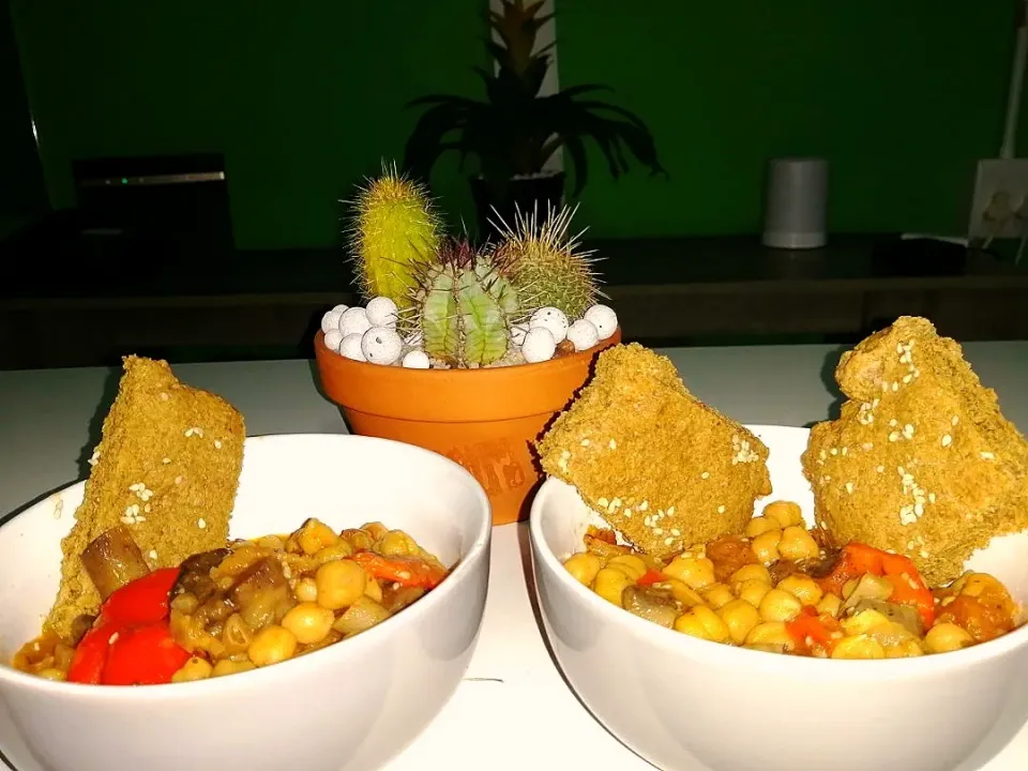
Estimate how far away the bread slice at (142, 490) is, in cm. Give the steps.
Opposite edges: (162, 360), (70, 638)
Physical span ≈ 7.6 cm
Span in the image = √((162 - 70)² + (638 - 360)²) = 293 px
Focal length ≈ 860 px
Depth = focal length × physical span / span in the image = 860 × 7.6 / 293 = 22.3 cm
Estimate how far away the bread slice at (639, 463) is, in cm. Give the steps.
Opposite edges: (577, 393), (742, 531)
Physical span ≈ 5.5 cm
Span in the image = √((742 - 577)² + (531 - 393)²) = 215 px
Depth = focal length × physical span / span in the image = 860 × 5.5 / 215 = 22.0 cm
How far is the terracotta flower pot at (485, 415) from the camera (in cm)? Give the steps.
Opposite edges: (313, 340), (618, 342)
Physical span ≈ 9.3 cm
Span in the image = √((618 - 313)² + (342 - 340)²) = 305 px
Depth = focal length × physical span / span in the image = 860 × 9.3 / 305 = 26.2 cm
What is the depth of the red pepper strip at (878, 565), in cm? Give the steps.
Opposite edges: (838, 555), (934, 605)
Physical span ≈ 2.6 cm
Span in the image = √((934 - 838)² + (605 - 555)²) = 108 px
Depth = focal length × physical span / span in the image = 860 × 2.6 / 108 = 20.7 cm
